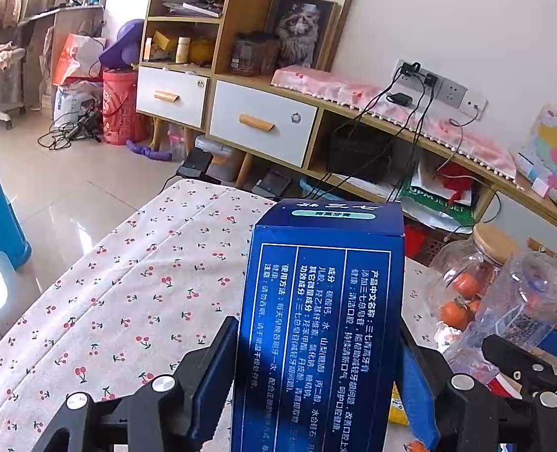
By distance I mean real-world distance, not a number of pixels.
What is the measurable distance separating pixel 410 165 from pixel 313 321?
0.98m

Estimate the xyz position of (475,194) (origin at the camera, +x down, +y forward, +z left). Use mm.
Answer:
(-106, 812, -596)

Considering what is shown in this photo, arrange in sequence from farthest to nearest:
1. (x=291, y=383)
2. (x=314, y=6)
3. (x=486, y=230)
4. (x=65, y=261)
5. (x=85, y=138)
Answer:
(x=85, y=138)
(x=314, y=6)
(x=65, y=261)
(x=486, y=230)
(x=291, y=383)

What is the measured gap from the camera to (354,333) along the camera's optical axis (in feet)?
0.30

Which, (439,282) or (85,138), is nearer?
(439,282)

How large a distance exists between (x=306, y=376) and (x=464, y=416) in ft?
0.17

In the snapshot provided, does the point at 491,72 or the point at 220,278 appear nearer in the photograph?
the point at 220,278

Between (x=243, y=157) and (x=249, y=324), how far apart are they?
1.03 m

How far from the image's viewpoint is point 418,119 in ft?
2.58

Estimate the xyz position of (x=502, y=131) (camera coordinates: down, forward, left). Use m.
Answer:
(-0.353, 0.854, -0.771)

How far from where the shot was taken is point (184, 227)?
43.5 centimetres

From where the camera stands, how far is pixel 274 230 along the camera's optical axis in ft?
0.37

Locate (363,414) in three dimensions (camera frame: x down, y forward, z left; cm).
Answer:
(6.0, 8.4, -2.6)

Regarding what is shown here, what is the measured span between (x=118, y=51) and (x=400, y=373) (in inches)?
59.21

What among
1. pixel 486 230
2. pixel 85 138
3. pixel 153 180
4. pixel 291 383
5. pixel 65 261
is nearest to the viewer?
pixel 291 383

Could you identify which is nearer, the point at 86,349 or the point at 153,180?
the point at 86,349

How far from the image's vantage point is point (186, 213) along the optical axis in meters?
0.47

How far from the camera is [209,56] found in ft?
3.48

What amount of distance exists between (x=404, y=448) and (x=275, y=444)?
230mm

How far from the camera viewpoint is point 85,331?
270 mm

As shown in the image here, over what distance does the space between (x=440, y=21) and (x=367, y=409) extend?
1.16 metres

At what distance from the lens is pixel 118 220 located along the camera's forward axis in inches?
37.14

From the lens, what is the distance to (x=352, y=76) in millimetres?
1032
